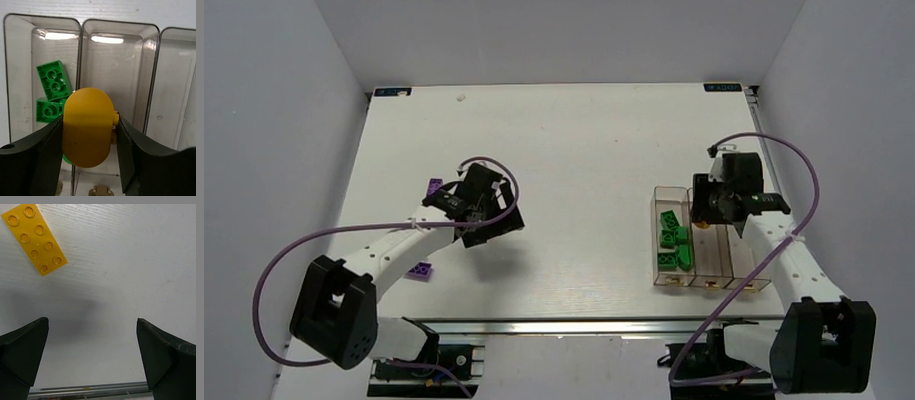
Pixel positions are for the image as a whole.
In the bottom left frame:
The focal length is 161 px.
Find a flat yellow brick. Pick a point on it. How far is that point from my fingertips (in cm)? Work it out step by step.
Where the fingertips would meet: pixel (91, 321), depth ≈ 14.9 cm
Flat yellow brick: pixel (34, 238), depth ≈ 15.0 cm
Forward = object depth − fingertip depth = 15.0 − 14.9 = 0.1 cm
Right of the fingertips ≈ -5.4 cm
Down from the fingertips ≈ -7.8 cm
Distance = √(forward² + right² + down²) = √(0.1² + (-5.4)² + (-7.8)²) = 9.5 cm
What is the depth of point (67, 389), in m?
0.282
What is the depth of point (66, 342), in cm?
23.3
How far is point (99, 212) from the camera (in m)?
0.173
